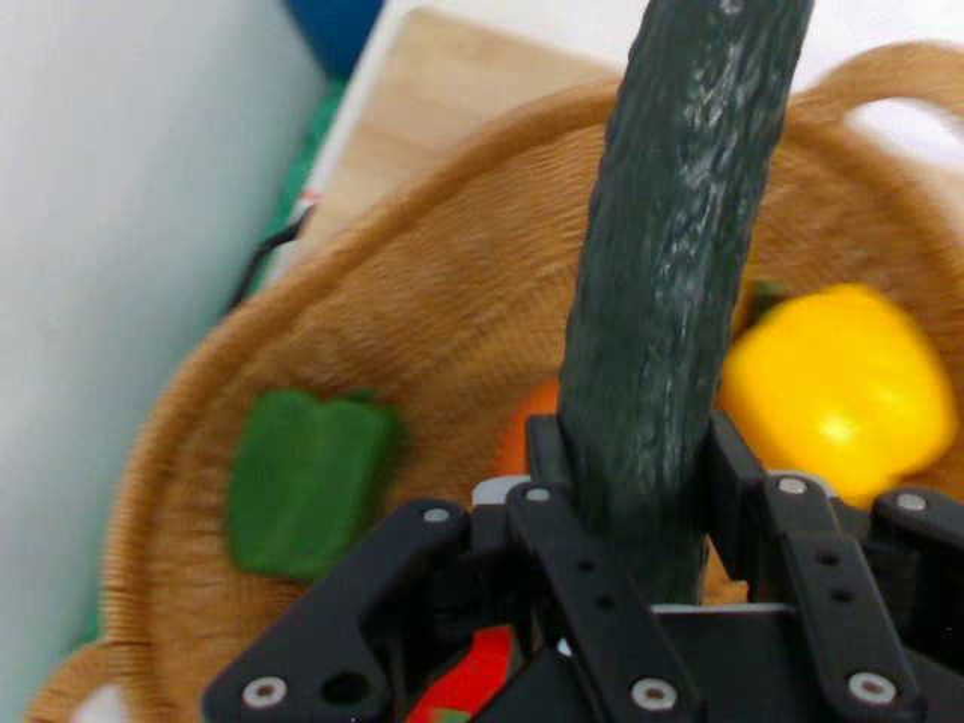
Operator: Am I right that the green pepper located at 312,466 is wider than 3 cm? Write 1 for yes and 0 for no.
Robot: 1
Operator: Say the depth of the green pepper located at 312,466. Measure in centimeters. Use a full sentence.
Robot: The green pepper located at 312,466 lies at roughly 36.0 cm from the camera.
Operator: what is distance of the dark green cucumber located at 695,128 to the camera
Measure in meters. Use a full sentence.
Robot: Measured from the camera, the dark green cucumber located at 695,128 is 0.163 m away.
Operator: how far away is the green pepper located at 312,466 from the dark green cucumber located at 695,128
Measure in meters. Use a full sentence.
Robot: The vector from the dark green cucumber located at 695,128 to the green pepper located at 312,466 has a length of 0.238 m.
